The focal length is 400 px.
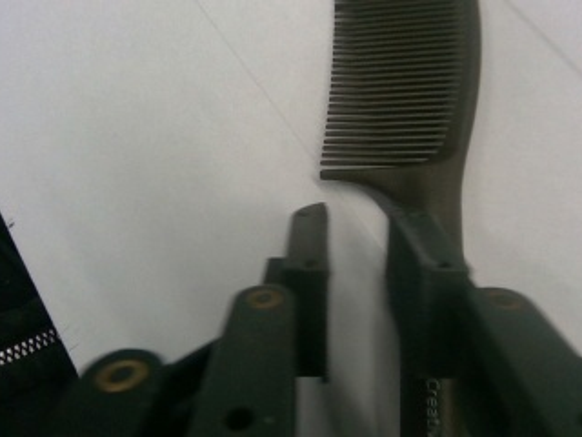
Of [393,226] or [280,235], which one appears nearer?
[393,226]

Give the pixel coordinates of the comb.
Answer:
(410, 91)

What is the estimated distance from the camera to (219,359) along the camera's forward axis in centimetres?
5.9

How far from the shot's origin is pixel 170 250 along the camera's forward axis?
14.4 cm

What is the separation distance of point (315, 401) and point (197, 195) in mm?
81

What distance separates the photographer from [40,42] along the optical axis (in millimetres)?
172

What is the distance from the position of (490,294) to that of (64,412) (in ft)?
0.23

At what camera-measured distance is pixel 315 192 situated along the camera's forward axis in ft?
0.46

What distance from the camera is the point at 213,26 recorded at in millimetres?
159

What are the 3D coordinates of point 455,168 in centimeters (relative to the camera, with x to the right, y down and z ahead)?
(5.3, -1.6, 12.3)

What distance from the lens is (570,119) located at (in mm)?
127

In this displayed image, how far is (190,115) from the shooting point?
0.502 feet

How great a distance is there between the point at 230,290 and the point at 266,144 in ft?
0.17

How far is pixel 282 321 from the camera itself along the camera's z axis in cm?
6.7

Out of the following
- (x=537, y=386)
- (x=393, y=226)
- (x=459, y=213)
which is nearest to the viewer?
(x=537, y=386)

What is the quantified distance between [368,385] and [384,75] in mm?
105

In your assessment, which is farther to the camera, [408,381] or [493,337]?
[408,381]

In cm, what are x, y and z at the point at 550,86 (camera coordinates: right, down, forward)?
(9.0, -4.6, 13.0)
